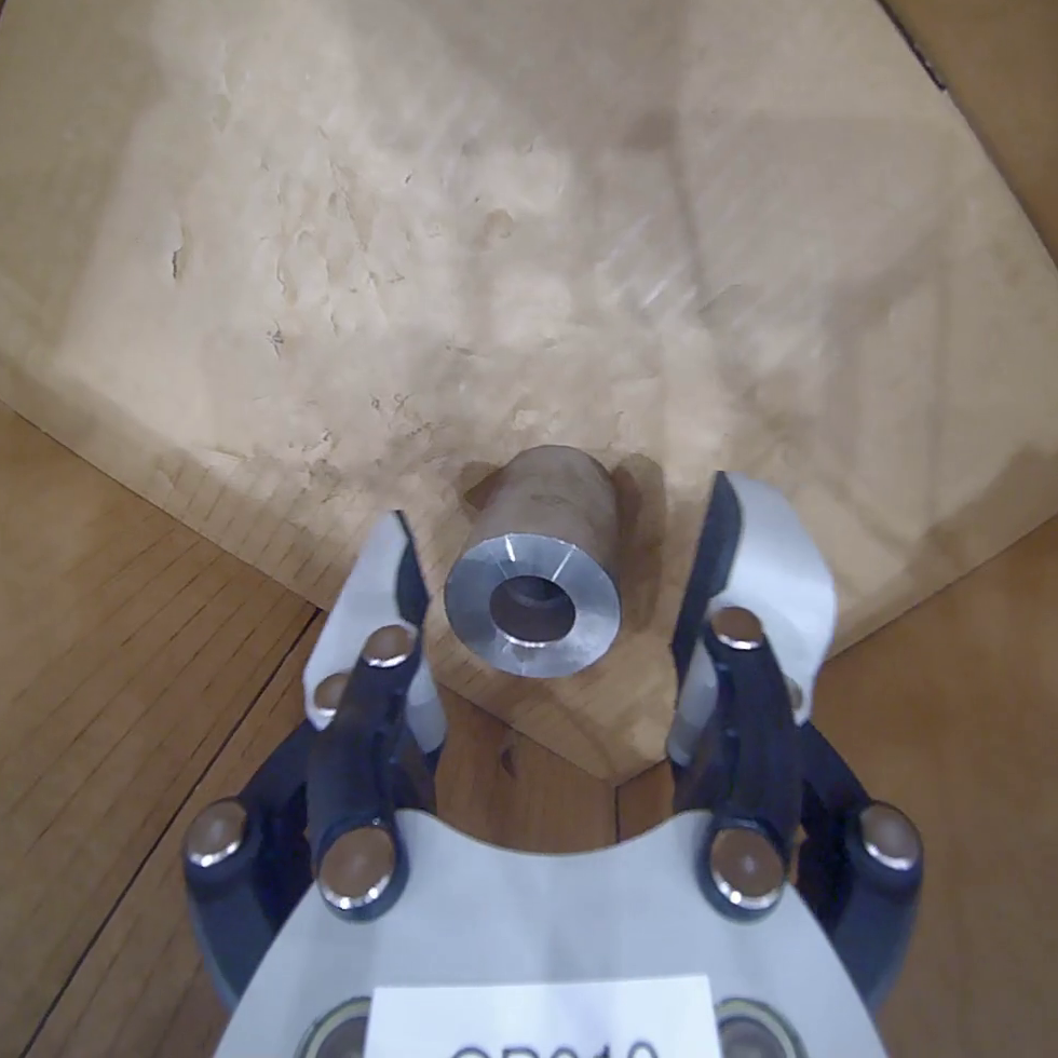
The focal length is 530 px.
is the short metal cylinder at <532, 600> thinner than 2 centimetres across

No

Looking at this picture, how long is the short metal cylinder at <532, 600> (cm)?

The length of the short metal cylinder at <532, 600> is about 5.8 centimetres.

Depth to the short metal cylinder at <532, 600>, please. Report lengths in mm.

The estimated depth of the short metal cylinder at <532, 600> from the camera is 119 millimetres.

